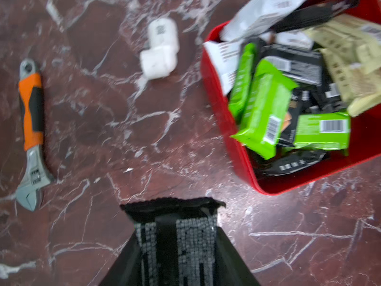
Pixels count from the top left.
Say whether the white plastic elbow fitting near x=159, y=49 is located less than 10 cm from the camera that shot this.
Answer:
no
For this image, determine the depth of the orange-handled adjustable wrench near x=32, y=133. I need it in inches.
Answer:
approximately 8.2 in
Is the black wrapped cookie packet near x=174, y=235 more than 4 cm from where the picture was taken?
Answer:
yes
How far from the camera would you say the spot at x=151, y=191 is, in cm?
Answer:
approximately 23.4 cm
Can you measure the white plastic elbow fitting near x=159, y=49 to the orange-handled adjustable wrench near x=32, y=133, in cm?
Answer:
approximately 21.1 cm
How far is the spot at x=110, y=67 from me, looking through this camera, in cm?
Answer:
approximately 22.7 cm
